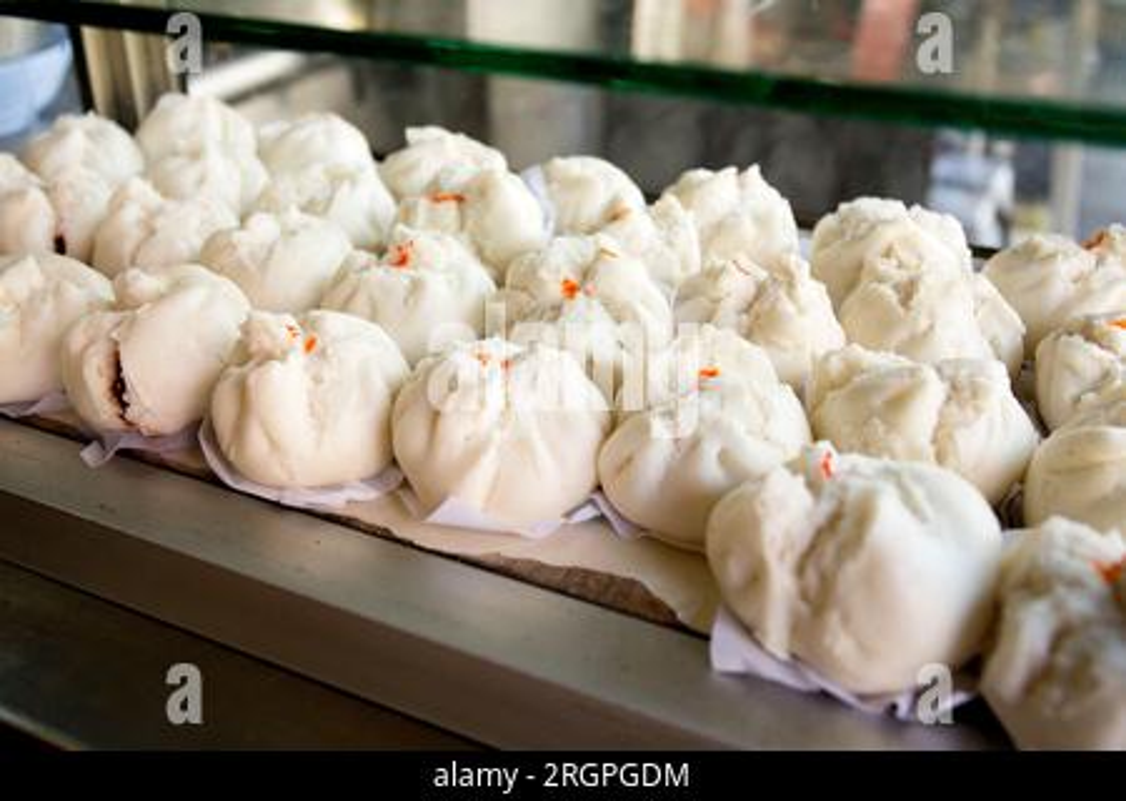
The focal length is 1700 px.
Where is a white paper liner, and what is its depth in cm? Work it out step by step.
Location: (806, 679)
Endpoints: (711, 644), (962, 704)
Apparent size = sqrt((962 - 711)^2 + (704 - 644)^2) = 258 px
Physical size ≈ 7.4 cm
Depth = focal length * physical size / apparent size = 1700 * 7.4 / 258 = 48.8 cm
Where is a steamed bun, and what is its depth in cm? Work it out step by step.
Location: (859, 566)
Endpoints: (706, 536), (992, 594)
Apparent size = sqrt((992 - 706)^2 + (594 - 536)^2) = 292 px
Physical size ≈ 8.2 cm
Depth = focal length * physical size / apparent size = 1700 * 8.2 / 292 = 47.7 cm
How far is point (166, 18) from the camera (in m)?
0.627
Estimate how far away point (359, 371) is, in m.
0.569
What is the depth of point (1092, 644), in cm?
45.1
